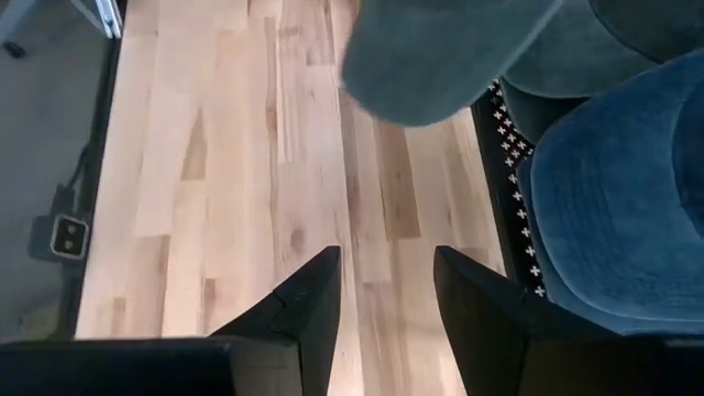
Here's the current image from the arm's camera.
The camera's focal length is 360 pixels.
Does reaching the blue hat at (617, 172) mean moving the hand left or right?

right

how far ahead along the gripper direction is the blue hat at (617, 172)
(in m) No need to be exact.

0.11

